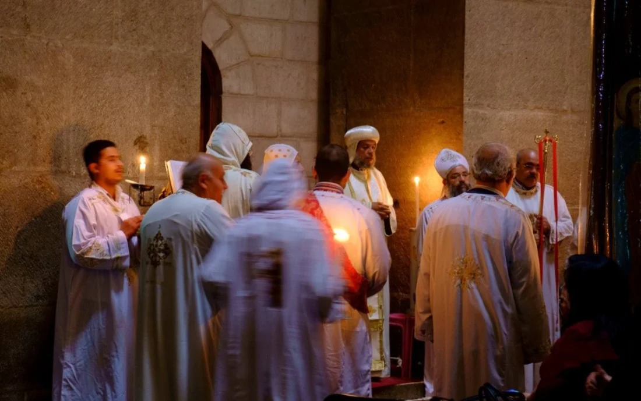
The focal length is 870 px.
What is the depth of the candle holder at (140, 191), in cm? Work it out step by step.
Edges: (126, 179), (151, 205)
Actual size ≈ 26.6 cm
Size in pixels = √((151 − 126)² + (205 − 179)²) = 36 px
Depth = focal length × actual size ÷ size in pixels = 870 × 26.6 ÷ 36 = 642.8 cm
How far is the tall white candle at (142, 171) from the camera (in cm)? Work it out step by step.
Edges: (142, 154), (142, 184)
Actual size ≈ 20.5 cm
Size in pixels = 184 − 154 = 30 px
Depth = focal length × actual size ÷ size in pixels = 870 × 20.5 ÷ 30 = 594.5 cm
